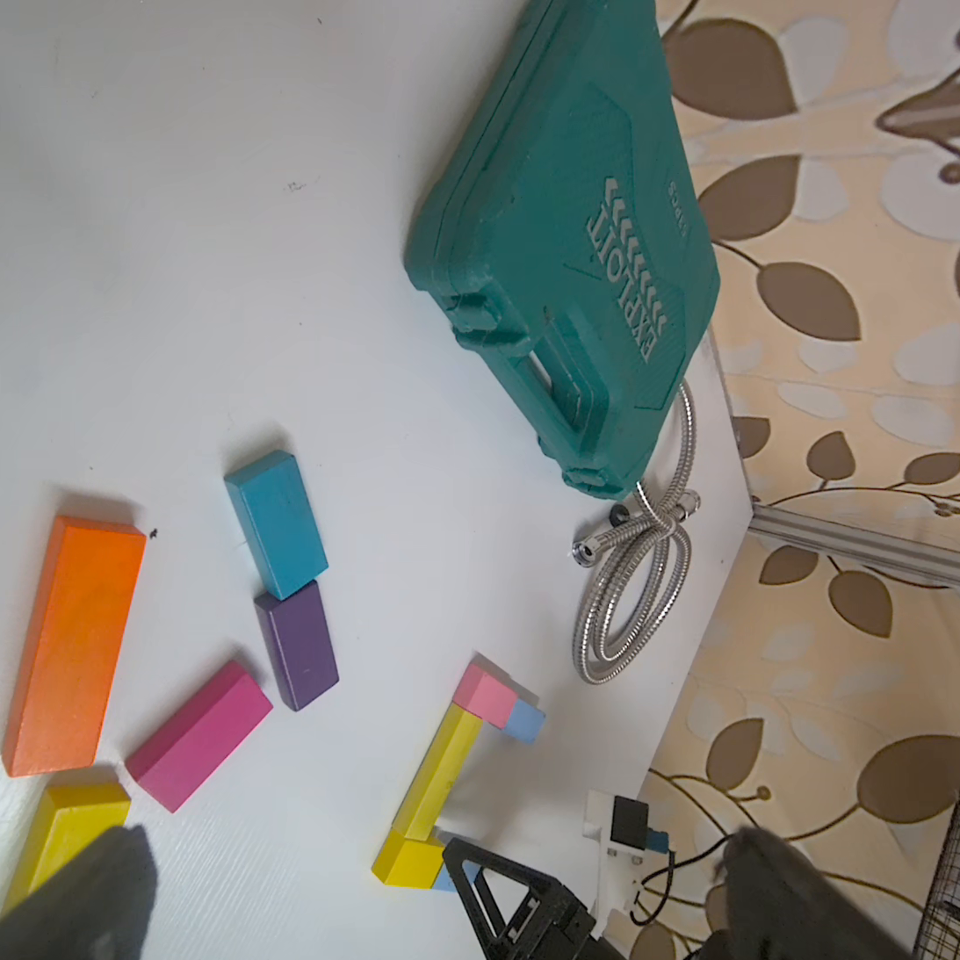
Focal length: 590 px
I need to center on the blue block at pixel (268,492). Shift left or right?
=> My answer: left.
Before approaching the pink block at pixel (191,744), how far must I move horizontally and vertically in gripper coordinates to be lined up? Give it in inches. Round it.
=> The alignment correction needed for the pink block at pixel (191,744) in the end effector's frame is 4 in to the left and 4 in down.
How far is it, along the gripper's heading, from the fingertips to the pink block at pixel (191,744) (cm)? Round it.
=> Approx. 13 cm.
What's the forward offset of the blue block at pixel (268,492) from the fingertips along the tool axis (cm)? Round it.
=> Looks like 18 cm.
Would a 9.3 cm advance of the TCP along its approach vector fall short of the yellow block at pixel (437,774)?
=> yes
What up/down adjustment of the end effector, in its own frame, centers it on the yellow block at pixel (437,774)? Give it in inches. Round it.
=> The TCP, moving up or down in gripper coordinates to center on the yellow block at pixel (437,774), needs to go 10 in down.
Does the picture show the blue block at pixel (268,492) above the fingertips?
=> Yes.
